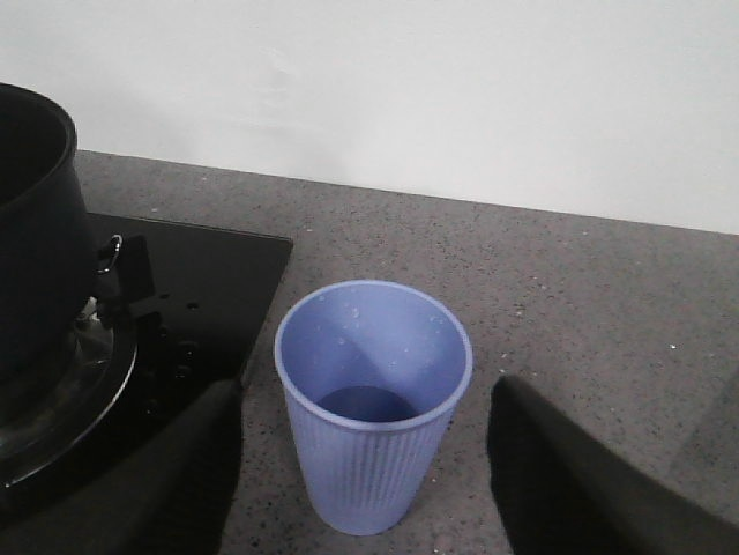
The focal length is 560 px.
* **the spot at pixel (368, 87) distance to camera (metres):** 0.47
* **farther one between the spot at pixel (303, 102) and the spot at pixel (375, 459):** spot at pixel (303, 102)
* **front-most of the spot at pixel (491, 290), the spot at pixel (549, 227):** spot at pixel (491, 290)
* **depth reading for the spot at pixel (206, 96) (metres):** 0.49
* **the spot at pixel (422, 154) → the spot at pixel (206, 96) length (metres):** 0.19
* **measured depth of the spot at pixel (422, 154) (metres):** 0.50
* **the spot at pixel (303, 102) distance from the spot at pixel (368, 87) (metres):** 0.06
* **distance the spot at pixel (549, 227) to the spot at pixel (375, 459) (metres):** 0.33
